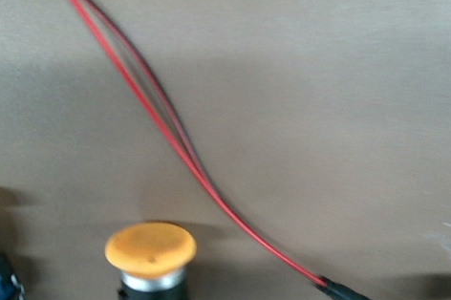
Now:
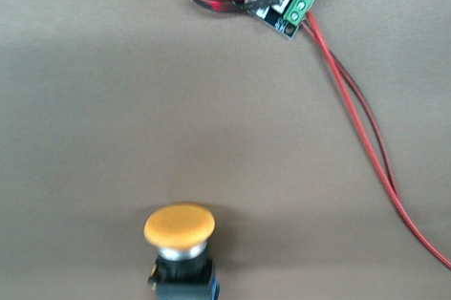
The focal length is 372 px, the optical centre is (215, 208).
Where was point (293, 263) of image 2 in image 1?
[100, 258]
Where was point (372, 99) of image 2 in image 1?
[139, 43]
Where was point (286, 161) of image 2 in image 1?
[57, 129]
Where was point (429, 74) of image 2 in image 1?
[200, 6]
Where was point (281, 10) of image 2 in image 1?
out of view
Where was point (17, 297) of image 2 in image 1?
out of view
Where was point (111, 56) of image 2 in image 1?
out of view
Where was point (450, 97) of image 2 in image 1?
[234, 37]
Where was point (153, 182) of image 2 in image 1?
out of view
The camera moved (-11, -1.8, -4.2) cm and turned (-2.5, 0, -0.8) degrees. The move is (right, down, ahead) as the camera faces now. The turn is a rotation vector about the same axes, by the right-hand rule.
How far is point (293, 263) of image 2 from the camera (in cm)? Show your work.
Same point in image 1: (100, 258)
Lens distortion: small
Without the rotation = (100, 258) rotated by (2.5, 0, 0.8) degrees = (100, 240)
Shift in x = 100 - 293 = -193 px
Pixels from centre = 100 - 215 = -115 px
Depth = (focal length · move right - pixels from centre · move ahead) / shift = (372 · (-11) - (-115) · (-4.2)) / (-193) = (-4092 - 483) / (-193) = -4575 / (-193) = 23.7 cm
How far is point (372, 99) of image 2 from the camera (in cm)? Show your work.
Same point in image 1: (139, 43)
Lens distortion: small
Without the rotation = (139, 43) rotated by (2.5, 0, 0.8) degrees = (140, 22)
Shift in x = 140 - 372 = -232 px
Pixels from centre = 140 - 215 = -75 px
Depth = (focal length · move right - pixels from centre · move ahead) / shift = (372 · (-11) - (-75) · (-4.2)) / (-232) = (-4092 - 315) / (-232) = -4407 / (-232) = 19.0 cm
